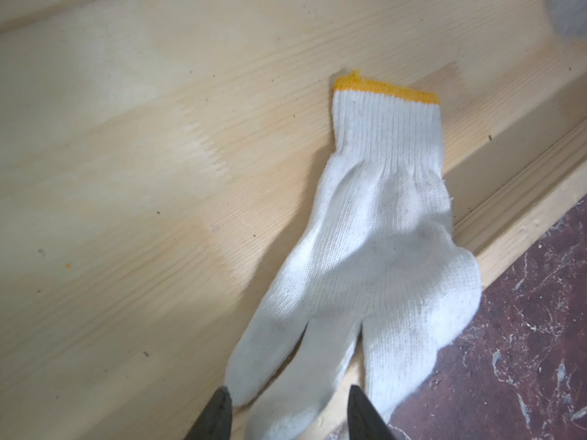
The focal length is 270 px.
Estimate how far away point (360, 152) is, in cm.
16.5
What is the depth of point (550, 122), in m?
0.220
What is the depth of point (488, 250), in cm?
13.6
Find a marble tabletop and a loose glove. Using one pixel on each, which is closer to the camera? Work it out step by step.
Marble tabletop: pixel (574, 337), depth ≈ 21.4 cm
Loose glove: pixel (375, 236), depth ≈ 15.9 cm
Depths: 15.9 < 21.4
Answer: loose glove
